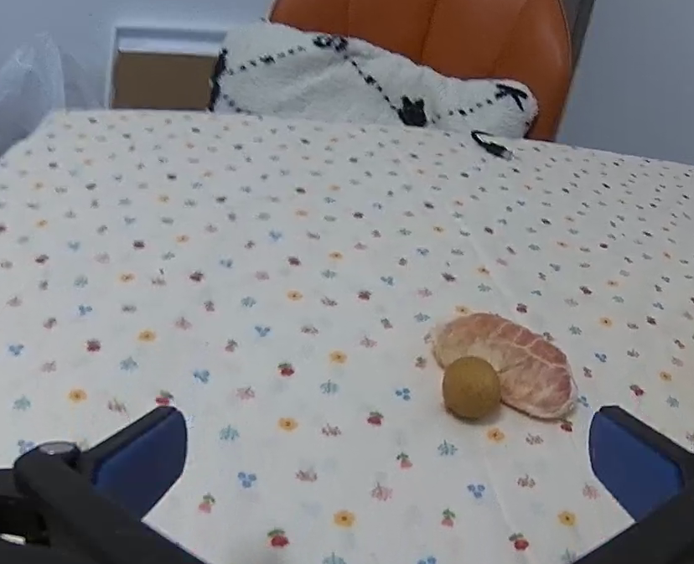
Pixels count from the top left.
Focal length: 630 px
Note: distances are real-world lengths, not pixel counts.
the spot at (61, 185) / the spot at (261, 559) distance = 28.6 cm.
distance camera to the spot at (369, 248) = 36.7 cm.
the spot at (147, 292) z-depth = 30.0 cm.
